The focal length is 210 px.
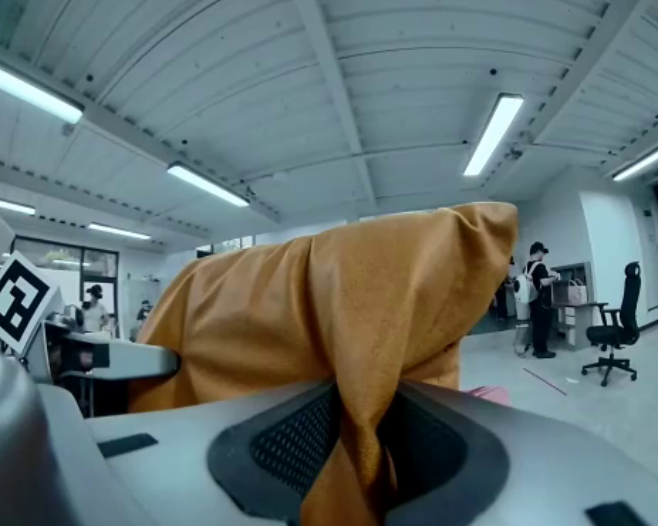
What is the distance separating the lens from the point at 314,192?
11.062 ft

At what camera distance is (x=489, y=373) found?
2104 mm

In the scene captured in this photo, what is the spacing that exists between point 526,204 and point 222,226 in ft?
20.63

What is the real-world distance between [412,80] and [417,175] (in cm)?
163.9

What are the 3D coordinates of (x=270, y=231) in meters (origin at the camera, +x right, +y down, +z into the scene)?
(-1.198, -0.652, 4.392)

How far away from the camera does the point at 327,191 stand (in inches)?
131.85

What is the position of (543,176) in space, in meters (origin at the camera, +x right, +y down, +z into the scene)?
(3.463, -1.490, 2.364)

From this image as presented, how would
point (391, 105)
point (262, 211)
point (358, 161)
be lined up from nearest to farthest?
point (391, 105) → point (358, 161) → point (262, 211)

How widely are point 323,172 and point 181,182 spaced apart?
6.431 feet

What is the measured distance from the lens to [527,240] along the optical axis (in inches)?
125.95

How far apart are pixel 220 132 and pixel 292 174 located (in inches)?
42.08

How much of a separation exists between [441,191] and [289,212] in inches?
111.22

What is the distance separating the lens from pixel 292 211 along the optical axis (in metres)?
4.04

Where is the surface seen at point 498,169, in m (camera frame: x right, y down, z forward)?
(2.425, -1.413, 2.426)

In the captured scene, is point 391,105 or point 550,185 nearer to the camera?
point 391,105

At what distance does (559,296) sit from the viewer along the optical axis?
7.691 ft

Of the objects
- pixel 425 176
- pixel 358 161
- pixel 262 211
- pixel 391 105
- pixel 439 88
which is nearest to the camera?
pixel 439 88

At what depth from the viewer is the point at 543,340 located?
6.740 feet

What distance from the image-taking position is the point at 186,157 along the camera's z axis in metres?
2.19

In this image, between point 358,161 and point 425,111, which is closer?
point 425,111

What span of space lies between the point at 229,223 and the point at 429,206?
3.90 metres

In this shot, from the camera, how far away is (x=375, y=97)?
1579 mm
